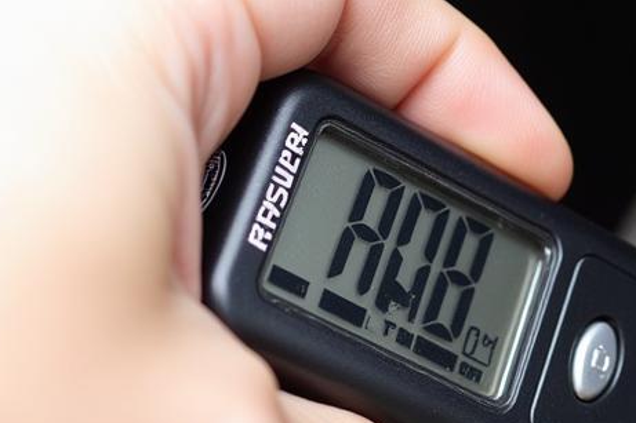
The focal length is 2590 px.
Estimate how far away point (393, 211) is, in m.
0.345
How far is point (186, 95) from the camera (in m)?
0.315
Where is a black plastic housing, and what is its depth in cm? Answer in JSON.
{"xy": [429, 411], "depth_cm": 33.9}
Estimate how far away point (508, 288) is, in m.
0.356
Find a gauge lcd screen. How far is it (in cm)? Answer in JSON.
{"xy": [403, 263], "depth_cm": 34.4}
